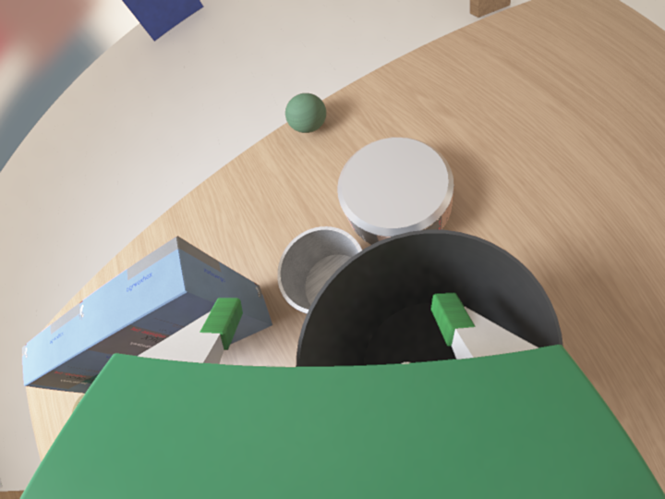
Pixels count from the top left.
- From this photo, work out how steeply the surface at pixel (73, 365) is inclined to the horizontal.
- 90 deg
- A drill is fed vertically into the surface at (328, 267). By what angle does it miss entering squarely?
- 0 deg
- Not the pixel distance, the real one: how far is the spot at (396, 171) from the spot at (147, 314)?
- 7.4 in
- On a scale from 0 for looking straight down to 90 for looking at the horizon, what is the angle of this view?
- 27 deg
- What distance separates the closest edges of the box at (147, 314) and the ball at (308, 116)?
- 5.7 in
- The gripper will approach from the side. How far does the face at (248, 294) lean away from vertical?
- 0 deg
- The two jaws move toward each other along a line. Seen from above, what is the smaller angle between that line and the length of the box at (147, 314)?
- 22 deg
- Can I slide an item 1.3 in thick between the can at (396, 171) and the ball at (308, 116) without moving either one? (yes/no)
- yes
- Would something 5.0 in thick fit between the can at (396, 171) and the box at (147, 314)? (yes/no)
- no
